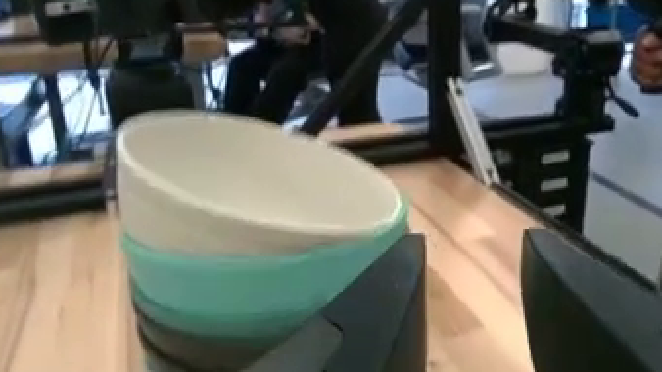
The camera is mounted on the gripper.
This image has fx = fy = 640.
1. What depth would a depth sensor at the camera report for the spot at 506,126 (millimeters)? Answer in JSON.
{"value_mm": 899}
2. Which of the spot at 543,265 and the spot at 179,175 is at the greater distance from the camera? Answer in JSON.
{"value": "spot at 179,175"}
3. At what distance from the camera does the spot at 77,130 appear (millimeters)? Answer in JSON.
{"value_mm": 3222}
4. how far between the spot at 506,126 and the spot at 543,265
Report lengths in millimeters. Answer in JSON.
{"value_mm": 847}
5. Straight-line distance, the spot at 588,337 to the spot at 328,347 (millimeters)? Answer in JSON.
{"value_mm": 31}
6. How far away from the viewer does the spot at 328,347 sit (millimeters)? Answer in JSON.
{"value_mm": 67}
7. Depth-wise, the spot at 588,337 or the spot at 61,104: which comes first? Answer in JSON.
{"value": "spot at 588,337"}
